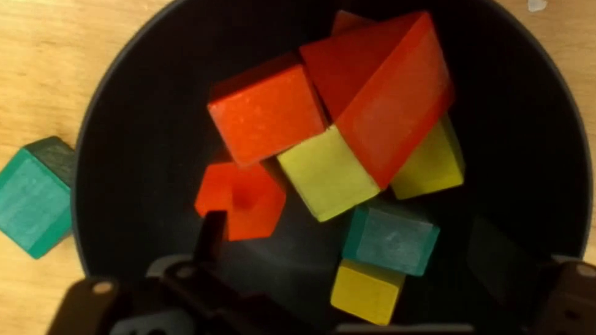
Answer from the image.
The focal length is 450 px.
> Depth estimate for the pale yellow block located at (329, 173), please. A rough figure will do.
0.17 metres.
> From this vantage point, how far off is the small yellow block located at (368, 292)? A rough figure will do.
0.19 metres.
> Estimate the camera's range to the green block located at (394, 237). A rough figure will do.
0.19 metres.
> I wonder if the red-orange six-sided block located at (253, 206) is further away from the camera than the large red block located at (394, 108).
Yes.
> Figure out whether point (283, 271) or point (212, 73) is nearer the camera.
Point (212, 73).
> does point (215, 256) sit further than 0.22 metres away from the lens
No.
